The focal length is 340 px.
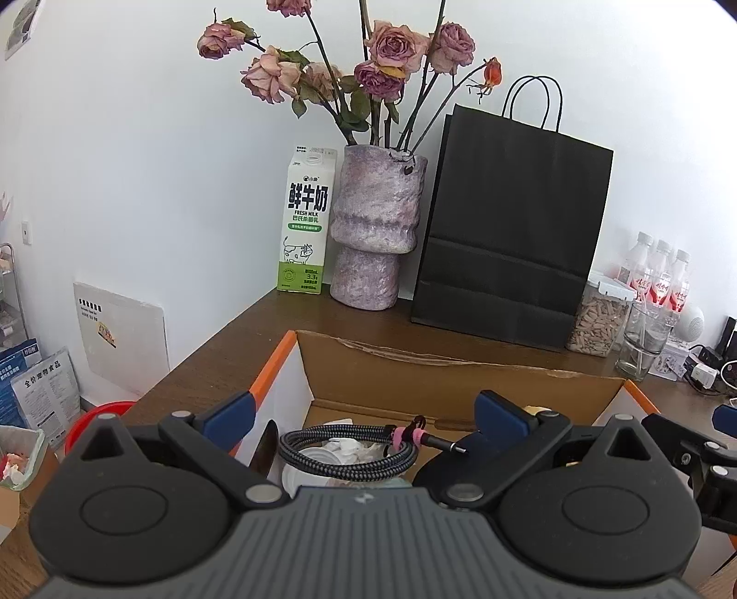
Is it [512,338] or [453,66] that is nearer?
[453,66]

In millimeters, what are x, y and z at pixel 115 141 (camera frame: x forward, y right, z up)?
(608, -618, 412)

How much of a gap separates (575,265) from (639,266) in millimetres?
189

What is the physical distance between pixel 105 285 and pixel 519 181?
3.298 ft

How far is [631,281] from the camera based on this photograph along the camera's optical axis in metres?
0.478

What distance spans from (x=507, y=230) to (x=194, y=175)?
59.8 cm

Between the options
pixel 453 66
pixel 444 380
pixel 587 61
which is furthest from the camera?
pixel 587 61

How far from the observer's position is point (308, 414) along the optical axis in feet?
0.927

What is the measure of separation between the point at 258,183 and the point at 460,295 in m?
0.416

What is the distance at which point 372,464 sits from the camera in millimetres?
169

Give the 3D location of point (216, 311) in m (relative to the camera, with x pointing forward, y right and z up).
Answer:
(0.710, -0.329, -0.007)

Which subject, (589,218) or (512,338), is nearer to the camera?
(589,218)

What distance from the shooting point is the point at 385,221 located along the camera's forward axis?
463mm

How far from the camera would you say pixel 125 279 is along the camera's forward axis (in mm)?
736

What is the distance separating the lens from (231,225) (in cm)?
63.4

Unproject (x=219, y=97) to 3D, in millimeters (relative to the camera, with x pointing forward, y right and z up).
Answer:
(544, -290, 418)

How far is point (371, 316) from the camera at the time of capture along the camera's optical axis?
512mm

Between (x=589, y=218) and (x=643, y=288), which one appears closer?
(x=589, y=218)

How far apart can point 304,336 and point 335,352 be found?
1.12 inches

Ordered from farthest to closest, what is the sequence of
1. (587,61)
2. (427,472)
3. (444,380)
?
1. (587,61)
2. (444,380)
3. (427,472)

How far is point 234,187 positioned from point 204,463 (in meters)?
0.641

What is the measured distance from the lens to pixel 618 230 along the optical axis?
500mm

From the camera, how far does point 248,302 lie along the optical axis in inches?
26.99
